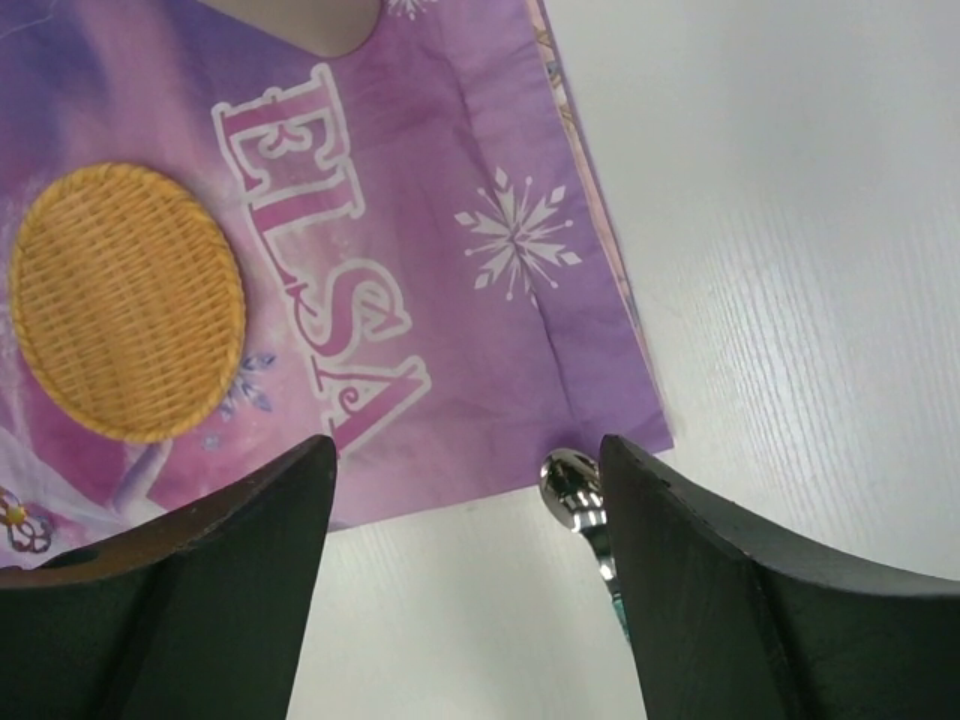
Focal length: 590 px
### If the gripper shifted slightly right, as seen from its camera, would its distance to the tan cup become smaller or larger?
Larger

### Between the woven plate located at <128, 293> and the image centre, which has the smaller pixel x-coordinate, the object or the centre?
The object

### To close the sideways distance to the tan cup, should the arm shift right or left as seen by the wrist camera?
Left

